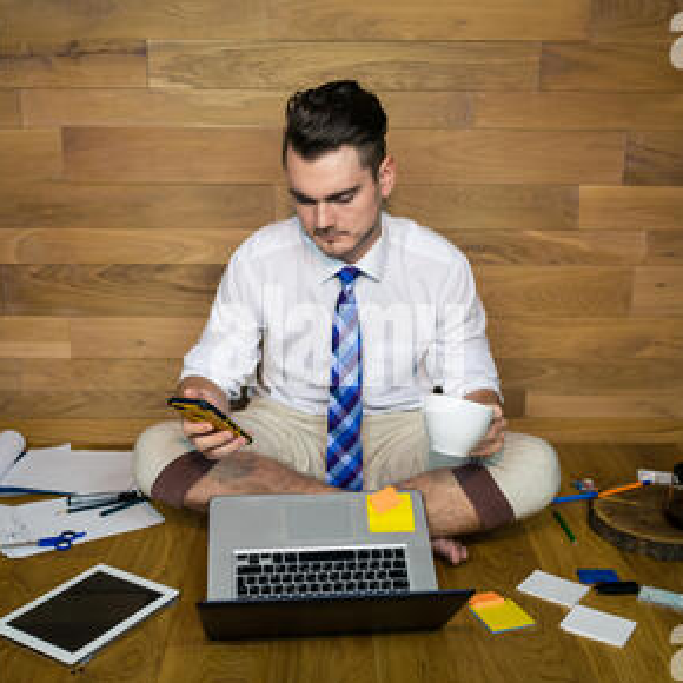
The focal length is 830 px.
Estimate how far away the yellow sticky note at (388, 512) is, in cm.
162.3
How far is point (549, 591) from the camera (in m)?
1.736
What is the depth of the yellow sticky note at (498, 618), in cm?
162.9
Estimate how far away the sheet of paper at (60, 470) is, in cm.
229.7
